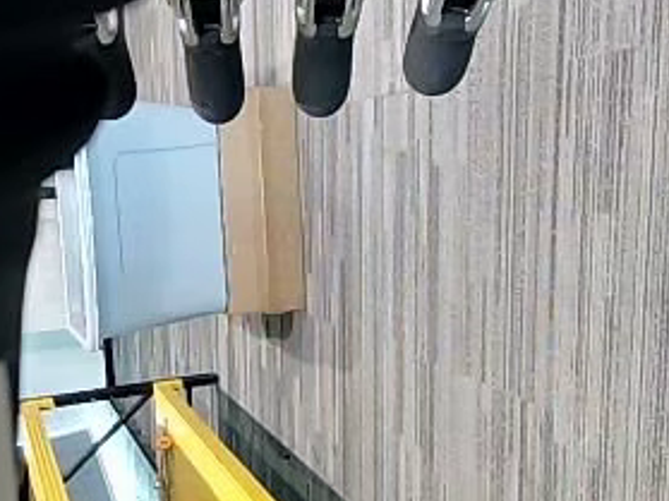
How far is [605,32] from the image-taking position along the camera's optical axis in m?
0.738

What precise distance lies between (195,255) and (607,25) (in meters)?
0.756

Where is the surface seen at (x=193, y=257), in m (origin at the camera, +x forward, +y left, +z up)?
(1.258, 0.239, -0.012)

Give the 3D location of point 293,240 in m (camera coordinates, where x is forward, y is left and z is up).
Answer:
(1.345, 0.074, 0.018)

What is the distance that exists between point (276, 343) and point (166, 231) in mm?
399

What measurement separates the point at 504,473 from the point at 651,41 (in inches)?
20.81

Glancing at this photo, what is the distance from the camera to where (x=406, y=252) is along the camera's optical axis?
107.4 cm

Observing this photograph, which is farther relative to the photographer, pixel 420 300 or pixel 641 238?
pixel 420 300

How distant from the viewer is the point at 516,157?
86.1cm

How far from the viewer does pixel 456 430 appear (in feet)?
3.359

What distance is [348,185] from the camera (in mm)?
1194

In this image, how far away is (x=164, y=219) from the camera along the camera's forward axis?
4.025 feet

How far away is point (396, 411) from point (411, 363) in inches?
3.78

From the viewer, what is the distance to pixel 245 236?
1300 mm

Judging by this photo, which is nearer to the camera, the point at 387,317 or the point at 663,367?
the point at 663,367

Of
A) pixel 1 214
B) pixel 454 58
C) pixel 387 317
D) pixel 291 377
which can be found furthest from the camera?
pixel 291 377

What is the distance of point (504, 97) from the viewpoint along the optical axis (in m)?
0.866
